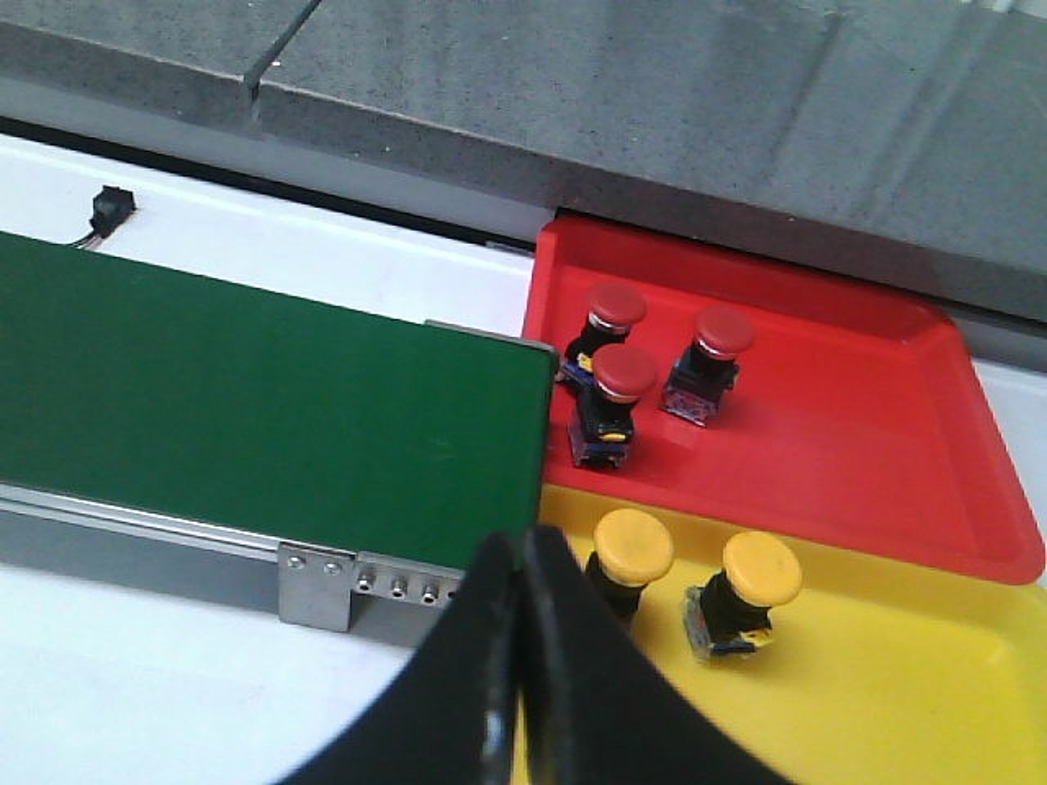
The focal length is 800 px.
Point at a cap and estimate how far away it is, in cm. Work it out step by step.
Pixel: (630, 538)
Opposite edges: (596, 547), (673, 547)
Span in pixels = 673 − 596 = 77 px
Real span ≈ 3.6 cm
Distance from the camera = focal length × real span ÷ span in pixels = 800 × 3.6 ÷ 77 = 37.4 cm
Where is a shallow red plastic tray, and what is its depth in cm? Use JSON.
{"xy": [856, 440], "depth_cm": 55.4}
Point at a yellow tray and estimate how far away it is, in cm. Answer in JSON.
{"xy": [903, 671], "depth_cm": 43.8}
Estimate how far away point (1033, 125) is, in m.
0.764
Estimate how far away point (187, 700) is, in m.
0.362
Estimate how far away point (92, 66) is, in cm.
54.9
